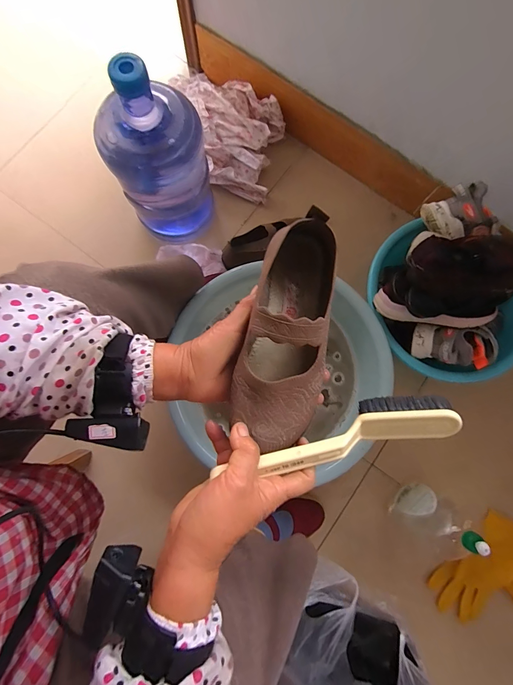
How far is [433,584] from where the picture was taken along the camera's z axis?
2.379 feet

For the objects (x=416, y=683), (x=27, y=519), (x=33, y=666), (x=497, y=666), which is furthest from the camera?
(x=497, y=666)

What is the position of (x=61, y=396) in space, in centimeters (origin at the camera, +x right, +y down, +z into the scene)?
(-17.2, 4.7, 28.0)

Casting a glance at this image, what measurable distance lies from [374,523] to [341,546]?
9.5 centimetres

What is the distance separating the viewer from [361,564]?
2.373 ft

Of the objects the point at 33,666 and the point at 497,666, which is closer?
the point at 33,666

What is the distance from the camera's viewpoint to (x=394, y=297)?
0.614 metres

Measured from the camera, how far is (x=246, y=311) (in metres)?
0.323

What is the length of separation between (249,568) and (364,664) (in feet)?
1.215

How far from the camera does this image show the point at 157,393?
0.315 metres

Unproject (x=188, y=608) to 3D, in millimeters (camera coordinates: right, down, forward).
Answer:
(-51, 197, 235)

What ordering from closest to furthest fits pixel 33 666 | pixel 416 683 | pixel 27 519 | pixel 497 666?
pixel 33 666, pixel 27 519, pixel 416 683, pixel 497 666

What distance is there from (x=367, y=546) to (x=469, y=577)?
24.0 cm

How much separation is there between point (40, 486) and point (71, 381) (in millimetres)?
201

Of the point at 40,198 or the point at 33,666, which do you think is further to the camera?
the point at 40,198

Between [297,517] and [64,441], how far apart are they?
54.7cm

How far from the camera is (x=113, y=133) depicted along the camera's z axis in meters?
0.546

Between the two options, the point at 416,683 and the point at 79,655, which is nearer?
the point at 79,655

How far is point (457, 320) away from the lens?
59.8 centimetres

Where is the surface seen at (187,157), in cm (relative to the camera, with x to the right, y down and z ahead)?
(-12.2, -32.6, 55.9)

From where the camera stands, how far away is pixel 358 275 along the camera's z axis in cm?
92.9

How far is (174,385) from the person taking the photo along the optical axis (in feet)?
1.015
